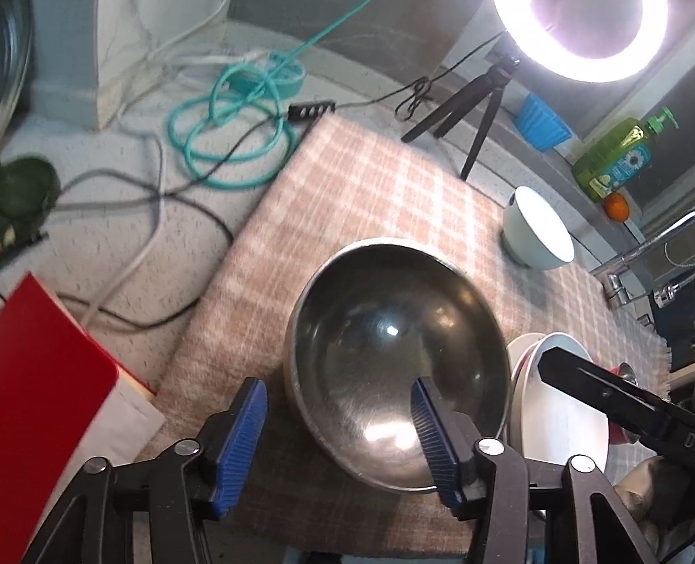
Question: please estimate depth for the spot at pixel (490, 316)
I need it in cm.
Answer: Approx. 20.2 centimeters.

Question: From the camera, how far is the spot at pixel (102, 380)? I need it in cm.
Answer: Approx. 11.6 centimeters.

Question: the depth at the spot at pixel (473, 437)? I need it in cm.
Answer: Approx. 7.9 centimeters.

